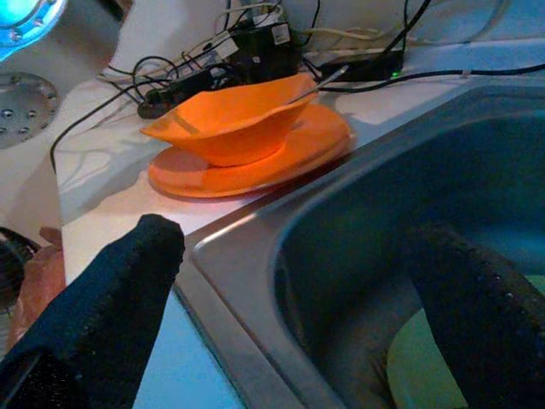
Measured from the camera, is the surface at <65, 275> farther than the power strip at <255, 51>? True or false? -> False
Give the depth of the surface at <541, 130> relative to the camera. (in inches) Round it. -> About 13 in
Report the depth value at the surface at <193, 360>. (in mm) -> About 179 mm
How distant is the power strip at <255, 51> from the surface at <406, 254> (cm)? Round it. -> About 70 cm
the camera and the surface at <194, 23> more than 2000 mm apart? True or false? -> False
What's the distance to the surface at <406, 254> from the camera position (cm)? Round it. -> About 10 cm
